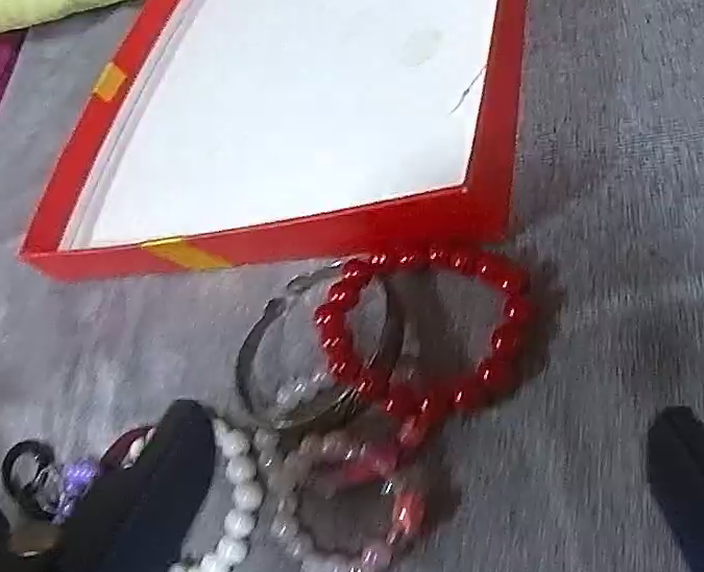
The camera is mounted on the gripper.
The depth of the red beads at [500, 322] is 18 centimetres.
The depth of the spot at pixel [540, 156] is 20 centimetres.
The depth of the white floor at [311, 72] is 28 centimetres.
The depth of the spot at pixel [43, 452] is 28 centimetres.
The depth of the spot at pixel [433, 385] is 18 centimetres.
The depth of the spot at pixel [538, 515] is 15 centimetres.
